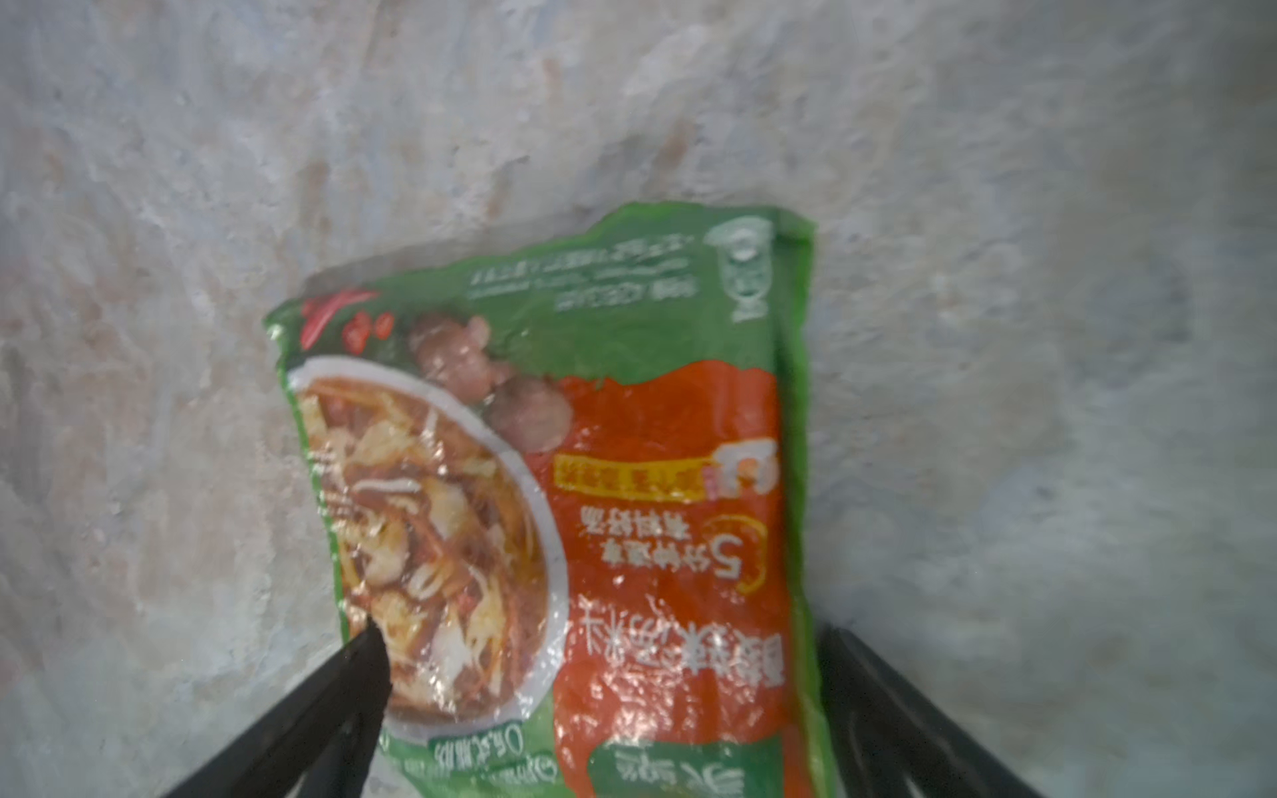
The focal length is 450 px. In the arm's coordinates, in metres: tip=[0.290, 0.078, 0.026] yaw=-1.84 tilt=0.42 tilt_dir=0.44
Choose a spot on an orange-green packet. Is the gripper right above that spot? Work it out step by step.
Orange-green packet: pixel (552, 405)
Spot straight below the gripper: (599, 655)
Error right in the picture ~ -0.009 m
Error up in the picture ~ 0.050 m
Picture right, in the arm's axes = (cos(yaw), sin(yaw)) = (cos(-1.84), sin(-1.84)) = (-0.266, -0.964)
Picture up, in the arm's axes = (-sin(yaw), cos(yaw)) = (0.964, -0.266)
Move = error right * picture right + error up * picture up = -0.009 * (-0.266, -0.964) + 0.050 * (0.964, -0.266) = (0.051, -0.005) m
New position = tip + move = (0.290, 0.078) + (0.051, -0.005) = (0.341, 0.073) m
Distance to move = sqrt(0.051**2 + (-0.005)**2) = 0.051 m
Lined up (within 0.02 m)? 0.051 >= 0.02, so no
